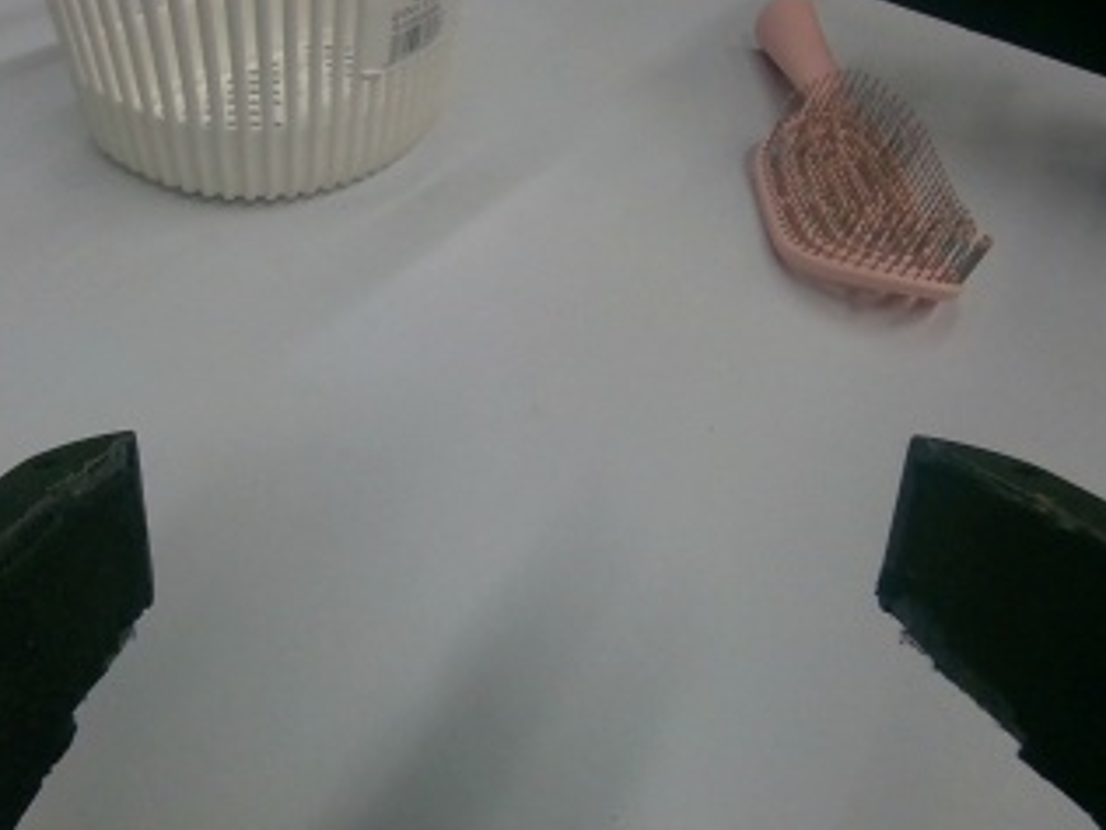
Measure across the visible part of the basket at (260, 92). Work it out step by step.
True size ≈ 12.7 cm
Edges: (78, 94), (439, 94)
Size in the image = 439 - 78 = 361 px
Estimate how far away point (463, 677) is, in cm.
17.8
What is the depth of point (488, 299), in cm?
25.9
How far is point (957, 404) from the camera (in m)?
0.259
